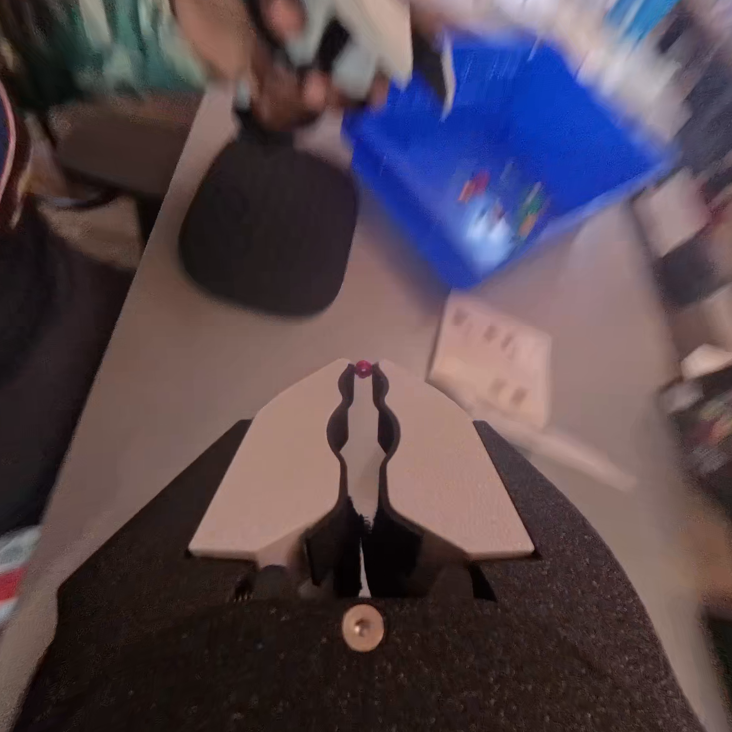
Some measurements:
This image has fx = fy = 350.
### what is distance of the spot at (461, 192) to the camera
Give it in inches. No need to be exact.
16

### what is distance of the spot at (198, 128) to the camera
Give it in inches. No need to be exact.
13

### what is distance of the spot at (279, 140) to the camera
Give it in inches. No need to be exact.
9

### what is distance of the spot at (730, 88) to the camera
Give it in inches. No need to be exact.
27

